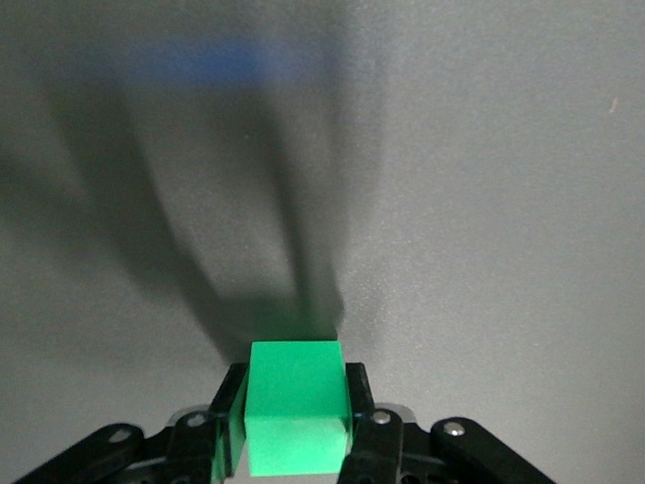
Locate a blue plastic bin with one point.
I don't see a blue plastic bin.
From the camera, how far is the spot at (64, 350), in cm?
About 14.8 centimetres.
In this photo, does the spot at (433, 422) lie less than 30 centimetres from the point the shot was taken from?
Yep
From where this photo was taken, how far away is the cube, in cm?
Roughly 13.4 centimetres.
